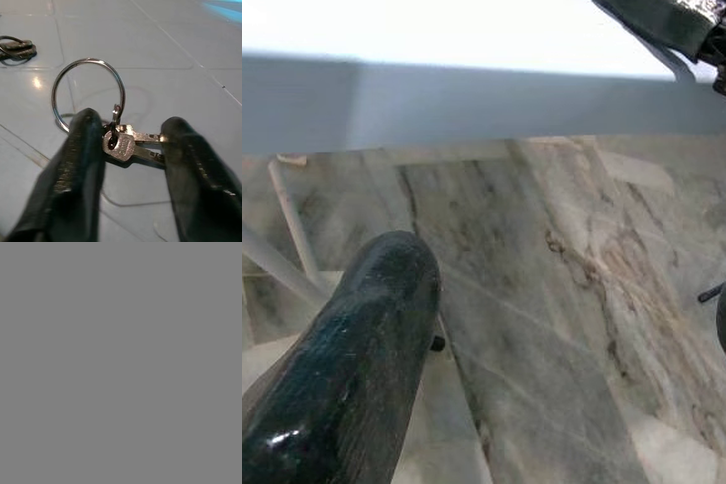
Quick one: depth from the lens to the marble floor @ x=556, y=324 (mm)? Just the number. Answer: 1034
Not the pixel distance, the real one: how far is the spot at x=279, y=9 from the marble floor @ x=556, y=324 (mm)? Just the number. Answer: 931
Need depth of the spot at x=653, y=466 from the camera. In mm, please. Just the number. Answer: 947
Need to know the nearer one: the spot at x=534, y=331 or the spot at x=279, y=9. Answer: spot at x=279, y=9
